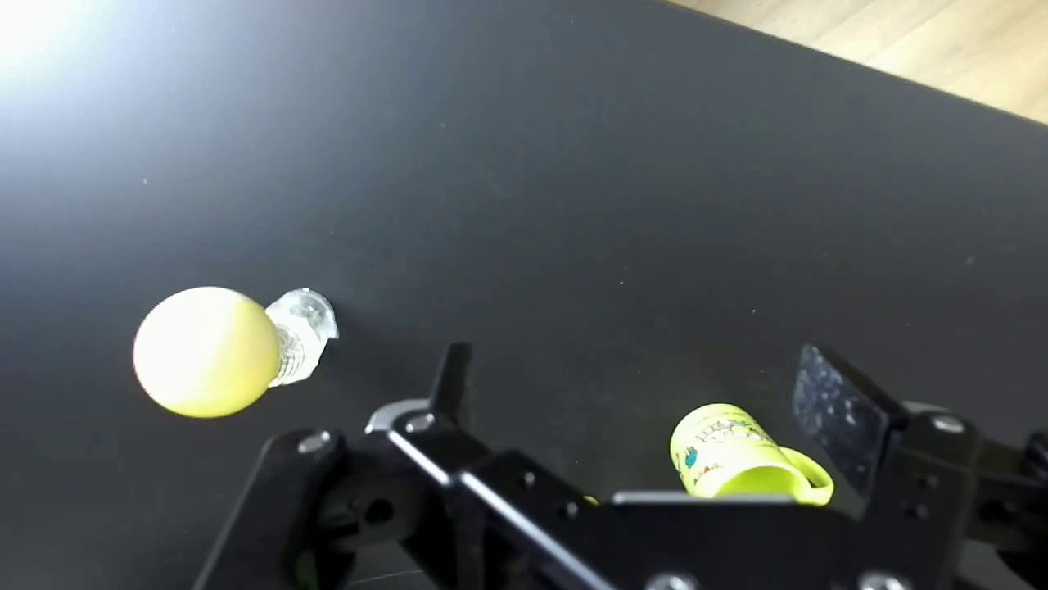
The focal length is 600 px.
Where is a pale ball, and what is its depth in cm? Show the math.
Pixel: (204, 353)
Edge pixels: (206, 287), (206, 417)
Span in pixels = 417 - 287 = 130 px
Real span ≈ 7.2 cm
Depth = focal length × real span / span in pixels = 600 × 7.2 / 130 = 33.2 cm
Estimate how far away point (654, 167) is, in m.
0.47
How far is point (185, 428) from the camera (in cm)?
51.8
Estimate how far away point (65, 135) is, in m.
0.44
